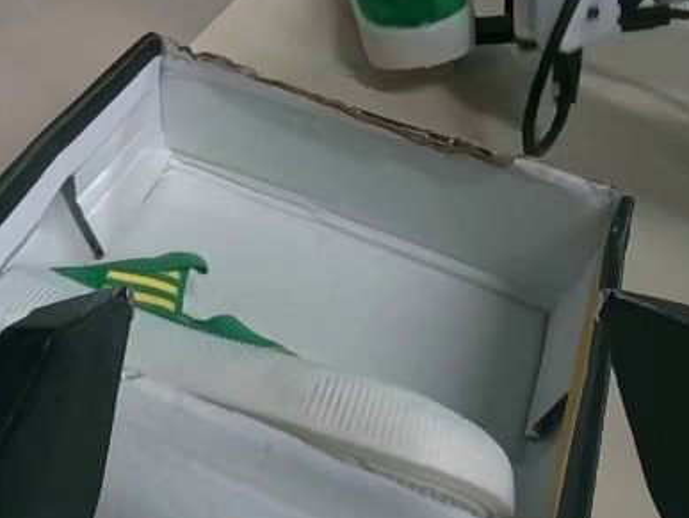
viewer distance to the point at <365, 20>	34.0 cm
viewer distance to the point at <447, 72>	36.9 cm
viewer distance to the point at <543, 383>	24.8 cm
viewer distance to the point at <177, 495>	15.2 cm
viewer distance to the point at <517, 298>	28.1 cm
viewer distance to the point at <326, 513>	15.1 cm
